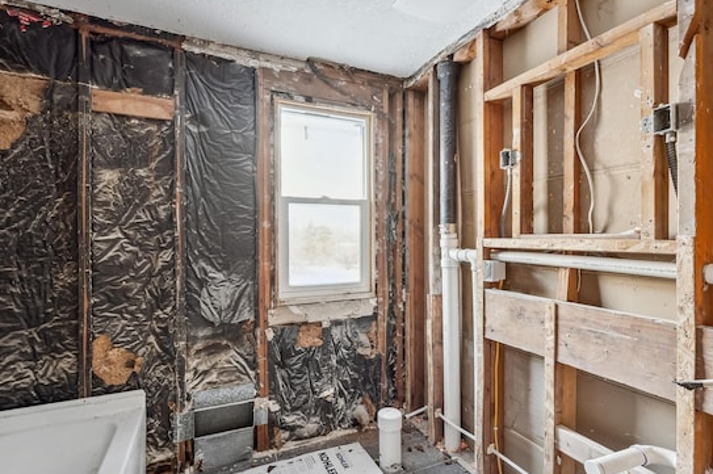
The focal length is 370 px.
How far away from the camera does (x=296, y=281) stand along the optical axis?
7.49 feet

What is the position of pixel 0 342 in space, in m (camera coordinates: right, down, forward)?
(-1.60, 0.47, 1.65)

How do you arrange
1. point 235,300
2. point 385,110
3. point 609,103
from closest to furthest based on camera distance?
1. point 609,103
2. point 235,300
3. point 385,110

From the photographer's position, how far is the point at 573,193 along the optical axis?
1496 millimetres

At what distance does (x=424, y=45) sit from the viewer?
6.97 ft

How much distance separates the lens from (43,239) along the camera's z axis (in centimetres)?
173

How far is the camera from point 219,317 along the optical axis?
2052mm

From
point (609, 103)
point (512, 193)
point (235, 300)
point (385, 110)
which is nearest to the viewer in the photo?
point (609, 103)

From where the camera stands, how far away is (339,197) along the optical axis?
239cm

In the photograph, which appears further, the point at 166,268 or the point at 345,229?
the point at 345,229

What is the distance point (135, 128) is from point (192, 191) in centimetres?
41

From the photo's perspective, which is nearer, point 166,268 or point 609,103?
point 609,103

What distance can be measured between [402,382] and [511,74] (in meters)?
2.02

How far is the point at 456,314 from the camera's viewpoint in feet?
6.99

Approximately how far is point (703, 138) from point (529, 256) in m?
0.71

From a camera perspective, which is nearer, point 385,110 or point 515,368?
point 515,368

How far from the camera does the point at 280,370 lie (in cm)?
219

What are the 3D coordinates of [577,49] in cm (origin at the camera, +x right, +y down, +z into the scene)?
(85, -72, 142)

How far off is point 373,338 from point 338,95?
5.23 feet

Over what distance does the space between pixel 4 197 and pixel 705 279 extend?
105 inches

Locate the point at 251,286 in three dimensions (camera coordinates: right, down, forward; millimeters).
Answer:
(-607, 290, 2128)

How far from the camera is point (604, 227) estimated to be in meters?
1.44

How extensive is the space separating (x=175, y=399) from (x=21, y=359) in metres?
0.70
